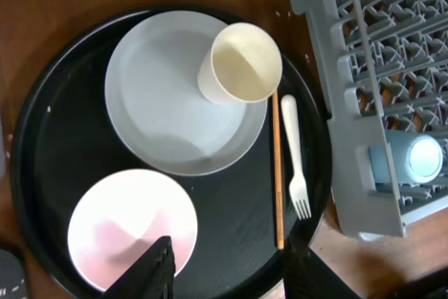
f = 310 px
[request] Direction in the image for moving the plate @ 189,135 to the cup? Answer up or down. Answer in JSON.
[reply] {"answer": "up"}
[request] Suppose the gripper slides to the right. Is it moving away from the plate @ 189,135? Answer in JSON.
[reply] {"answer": true}
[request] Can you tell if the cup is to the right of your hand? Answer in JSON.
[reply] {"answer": true}
